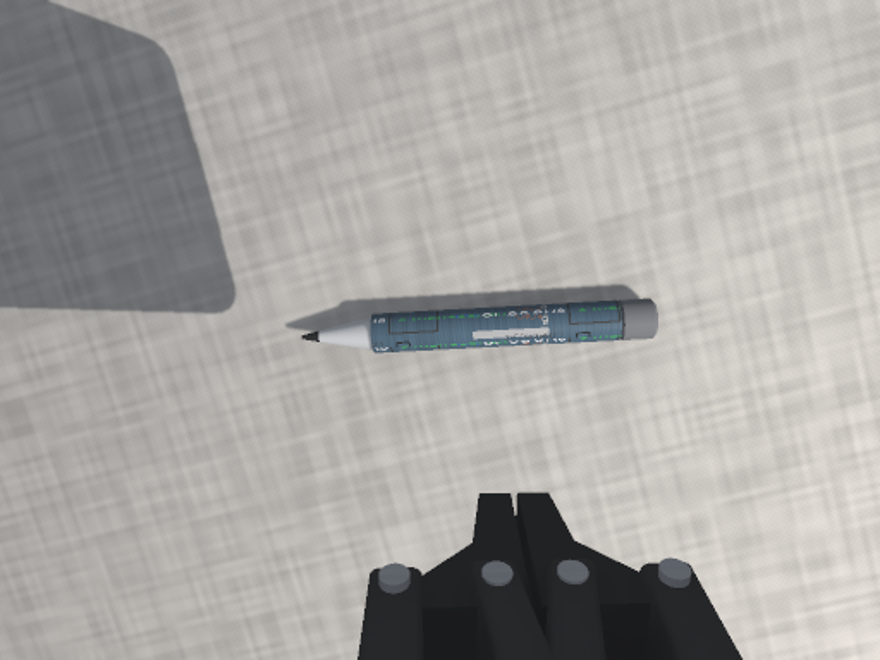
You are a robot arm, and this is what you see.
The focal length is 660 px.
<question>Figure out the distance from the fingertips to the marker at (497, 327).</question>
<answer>9.0 cm, roughly.</answer>
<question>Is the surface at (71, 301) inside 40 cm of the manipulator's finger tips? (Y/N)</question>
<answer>Y.</answer>
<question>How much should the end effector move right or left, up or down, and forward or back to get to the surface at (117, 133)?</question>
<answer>Estimate: 11.7 cm left, 5.8 cm up and 12.7 cm forward.</answer>
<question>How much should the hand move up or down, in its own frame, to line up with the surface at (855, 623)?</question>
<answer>A correction of 9.7 cm down.</answer>
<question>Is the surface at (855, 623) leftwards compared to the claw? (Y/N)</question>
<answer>N.</answer>
